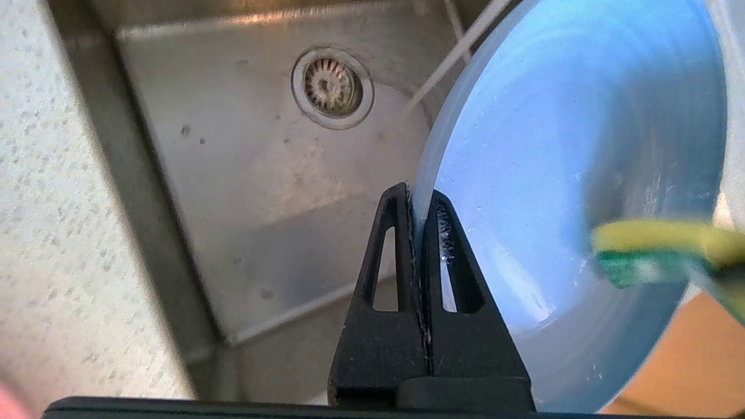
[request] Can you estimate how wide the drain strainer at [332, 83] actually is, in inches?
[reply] Approx. 4.7 in
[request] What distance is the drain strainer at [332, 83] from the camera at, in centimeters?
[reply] Approx. 52.4 cm
